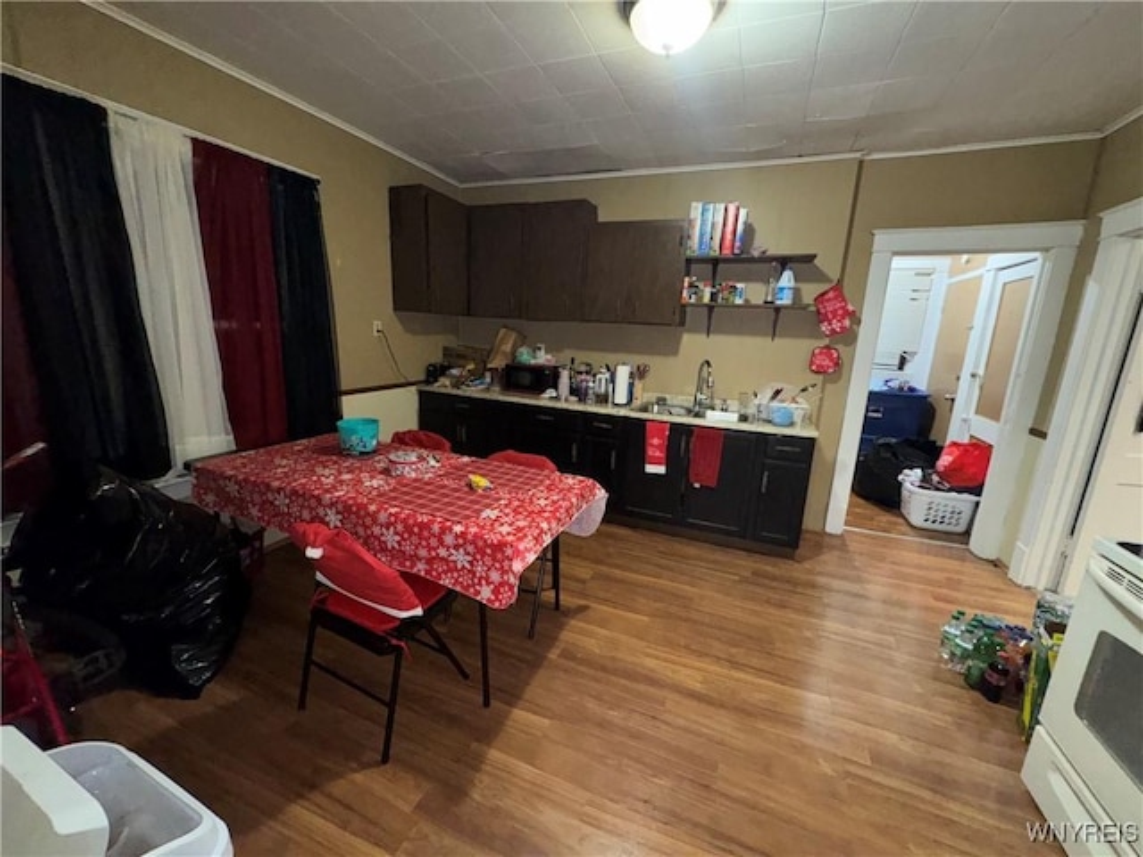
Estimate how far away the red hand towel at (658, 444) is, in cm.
326.0
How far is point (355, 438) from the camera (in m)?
2.324
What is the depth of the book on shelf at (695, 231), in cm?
324.8
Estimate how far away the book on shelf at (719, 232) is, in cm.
318.9
